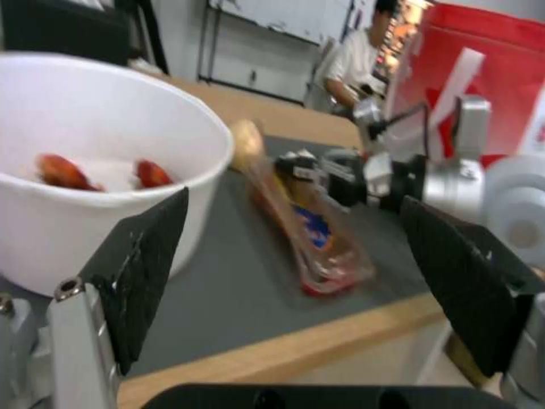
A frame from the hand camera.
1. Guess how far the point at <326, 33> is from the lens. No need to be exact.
125 inches
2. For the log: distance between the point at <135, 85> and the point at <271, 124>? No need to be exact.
17 inches
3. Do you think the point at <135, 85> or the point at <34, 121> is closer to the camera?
The point at <34, 121>
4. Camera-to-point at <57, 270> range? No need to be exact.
8 inches
